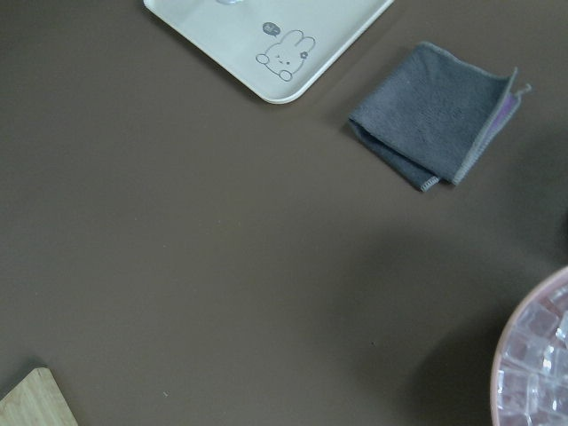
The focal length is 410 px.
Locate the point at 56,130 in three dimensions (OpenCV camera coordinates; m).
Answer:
(-0.306, -0.109, 0.548)

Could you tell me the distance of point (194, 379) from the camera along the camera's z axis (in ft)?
1.294

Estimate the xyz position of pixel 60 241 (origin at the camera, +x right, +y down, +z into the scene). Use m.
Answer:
(-0.266, 0.036, 0.486)

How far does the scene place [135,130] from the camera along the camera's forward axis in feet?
1.687

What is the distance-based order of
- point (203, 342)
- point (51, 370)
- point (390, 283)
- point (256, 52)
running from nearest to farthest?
point (390, 283) → point (203, 342) → point (51, 370) → point (256, 52)

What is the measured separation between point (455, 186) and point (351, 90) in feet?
0.513

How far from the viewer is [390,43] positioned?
0.464 meters

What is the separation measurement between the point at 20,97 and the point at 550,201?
0.673 metres

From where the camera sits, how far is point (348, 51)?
0.475 meters

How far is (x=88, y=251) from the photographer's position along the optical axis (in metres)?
0.472

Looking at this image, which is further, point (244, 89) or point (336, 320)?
point (244, 89)

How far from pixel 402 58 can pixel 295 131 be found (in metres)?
0.144

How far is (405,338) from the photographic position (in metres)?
0.361

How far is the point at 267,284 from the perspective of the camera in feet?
1.337

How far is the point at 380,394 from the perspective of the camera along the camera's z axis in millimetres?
350

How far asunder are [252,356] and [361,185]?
0.653ft

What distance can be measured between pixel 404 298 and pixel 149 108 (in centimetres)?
37.9

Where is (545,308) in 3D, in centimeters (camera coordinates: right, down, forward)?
(17.5, 6.5, 27.5)

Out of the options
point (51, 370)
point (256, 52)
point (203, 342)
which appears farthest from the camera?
point (256, 52)

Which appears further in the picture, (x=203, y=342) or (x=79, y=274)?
(x=79, y=274)

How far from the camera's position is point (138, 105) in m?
0.526

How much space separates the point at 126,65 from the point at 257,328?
397mm

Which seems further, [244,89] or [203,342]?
[244,89]
